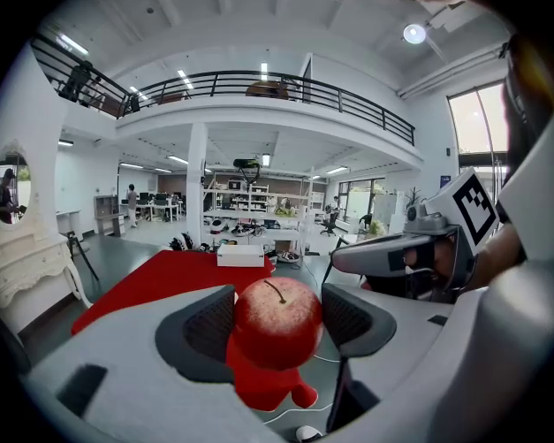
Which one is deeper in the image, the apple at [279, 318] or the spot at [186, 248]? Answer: the spot at [186, 248]
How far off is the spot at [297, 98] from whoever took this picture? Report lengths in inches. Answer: 81.3 in
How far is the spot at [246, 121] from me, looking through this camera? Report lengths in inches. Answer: 75.9 in
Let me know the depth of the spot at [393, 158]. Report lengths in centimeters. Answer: 243.1 cm
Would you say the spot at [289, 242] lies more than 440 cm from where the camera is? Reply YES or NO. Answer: NO
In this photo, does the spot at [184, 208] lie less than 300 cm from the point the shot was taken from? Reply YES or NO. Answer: NO
